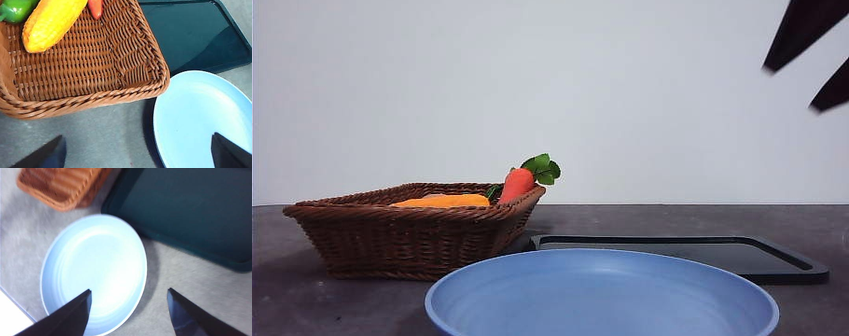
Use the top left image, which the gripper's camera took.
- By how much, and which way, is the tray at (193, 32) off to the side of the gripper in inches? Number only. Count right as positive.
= 3.8
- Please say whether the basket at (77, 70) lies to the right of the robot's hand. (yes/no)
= no
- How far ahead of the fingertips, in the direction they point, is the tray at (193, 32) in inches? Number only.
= 15.5
